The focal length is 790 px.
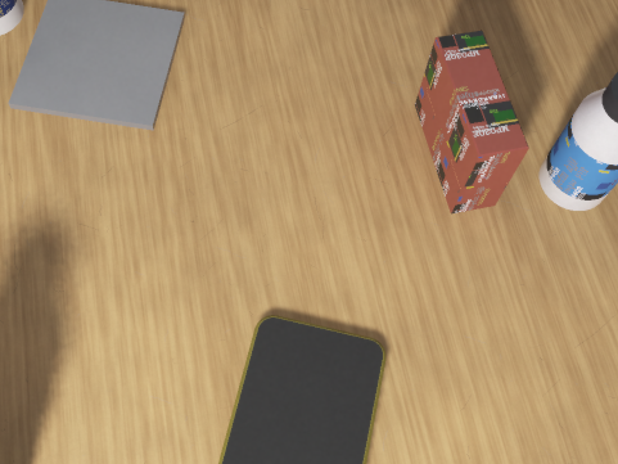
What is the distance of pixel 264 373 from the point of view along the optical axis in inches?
16.90

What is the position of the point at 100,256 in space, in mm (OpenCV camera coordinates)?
(-121, 14, 461)

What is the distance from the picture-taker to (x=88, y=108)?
0.495 meters

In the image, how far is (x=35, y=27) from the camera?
20.69 inches

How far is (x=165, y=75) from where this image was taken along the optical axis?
1.668ft

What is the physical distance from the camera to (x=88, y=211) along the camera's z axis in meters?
0.472

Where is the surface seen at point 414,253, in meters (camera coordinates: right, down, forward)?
(0.063, 0.013, 0.472)

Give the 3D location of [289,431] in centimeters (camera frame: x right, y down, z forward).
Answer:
(-1.0, 10.4, 41.7)

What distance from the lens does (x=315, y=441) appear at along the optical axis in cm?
41.6

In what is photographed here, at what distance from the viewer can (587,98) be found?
1.433ft

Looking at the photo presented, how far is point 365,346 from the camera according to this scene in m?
0.438

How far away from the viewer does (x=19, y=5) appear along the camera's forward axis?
1.712ft
